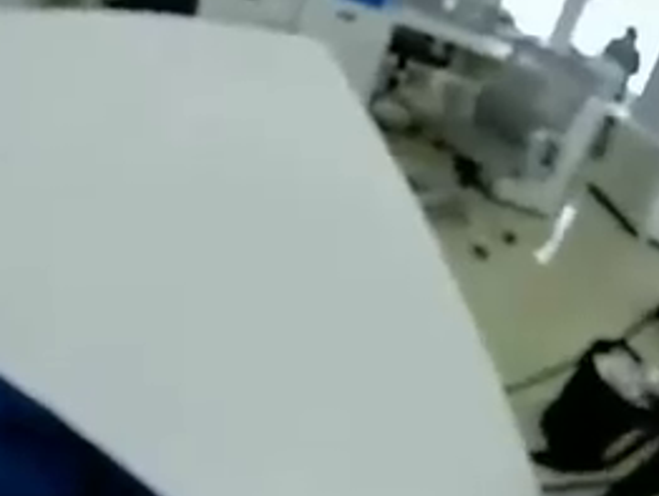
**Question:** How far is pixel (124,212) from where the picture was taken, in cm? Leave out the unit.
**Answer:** 30.2

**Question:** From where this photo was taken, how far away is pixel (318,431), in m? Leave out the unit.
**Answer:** 0.206

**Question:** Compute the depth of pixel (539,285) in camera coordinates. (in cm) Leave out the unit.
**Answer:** 212.9

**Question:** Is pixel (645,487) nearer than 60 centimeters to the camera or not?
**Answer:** yep

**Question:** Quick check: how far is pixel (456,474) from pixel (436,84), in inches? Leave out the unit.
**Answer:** 89.5

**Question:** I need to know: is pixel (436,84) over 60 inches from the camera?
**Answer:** yep

